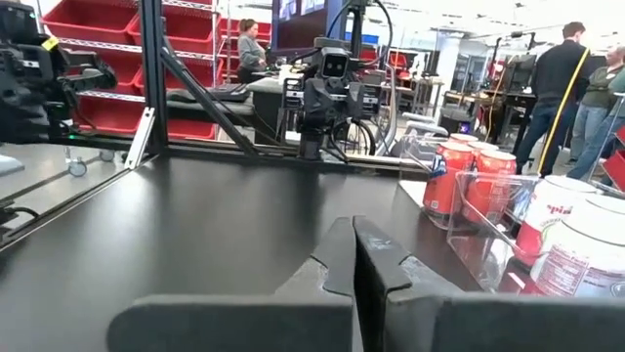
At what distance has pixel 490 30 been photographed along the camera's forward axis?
13.071 ft

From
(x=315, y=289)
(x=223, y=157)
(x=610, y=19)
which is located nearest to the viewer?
(x=315, y=289)

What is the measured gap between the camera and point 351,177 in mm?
701

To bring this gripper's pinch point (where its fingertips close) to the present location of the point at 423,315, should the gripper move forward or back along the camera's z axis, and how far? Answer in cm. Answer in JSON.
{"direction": "back", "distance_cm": 5.9}

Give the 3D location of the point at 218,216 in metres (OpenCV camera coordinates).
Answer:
(-0.146, 0.058, 0.471)

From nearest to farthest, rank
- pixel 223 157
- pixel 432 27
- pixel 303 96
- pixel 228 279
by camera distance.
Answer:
pixel 228 279
pixel 303 96
pixel 223 157
pixel 432 27

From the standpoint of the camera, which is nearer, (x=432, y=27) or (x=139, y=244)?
(x=139, y=244)

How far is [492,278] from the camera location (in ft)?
1.28

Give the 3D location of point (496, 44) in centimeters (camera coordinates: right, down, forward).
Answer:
(227.0, -166.8, 394.7)

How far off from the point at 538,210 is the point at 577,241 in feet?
0.49

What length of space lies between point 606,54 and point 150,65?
4.11m

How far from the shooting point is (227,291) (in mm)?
325

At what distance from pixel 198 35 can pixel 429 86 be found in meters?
3.22

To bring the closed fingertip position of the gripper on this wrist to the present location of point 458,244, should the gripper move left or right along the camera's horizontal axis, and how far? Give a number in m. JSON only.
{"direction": "right", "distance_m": 0.194}

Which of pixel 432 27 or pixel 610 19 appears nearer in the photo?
pixel 610 19

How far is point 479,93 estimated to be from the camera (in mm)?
3908

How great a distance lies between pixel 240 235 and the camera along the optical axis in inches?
16.87

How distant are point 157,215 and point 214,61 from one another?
1.49 m

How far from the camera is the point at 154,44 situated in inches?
25.46

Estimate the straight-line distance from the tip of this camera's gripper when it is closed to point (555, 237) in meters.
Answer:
0.26

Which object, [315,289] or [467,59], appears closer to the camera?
[315,289]

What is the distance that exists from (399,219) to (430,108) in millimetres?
3989

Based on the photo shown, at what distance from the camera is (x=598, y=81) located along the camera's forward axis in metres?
3.10

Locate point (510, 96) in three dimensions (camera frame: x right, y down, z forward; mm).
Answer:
(2197, -915, 3556)

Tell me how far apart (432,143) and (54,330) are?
24.05 inches

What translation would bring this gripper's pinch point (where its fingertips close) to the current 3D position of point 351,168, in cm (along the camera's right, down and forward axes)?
(7.3, -3.9, 65.0)

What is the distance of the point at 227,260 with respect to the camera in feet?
1.23
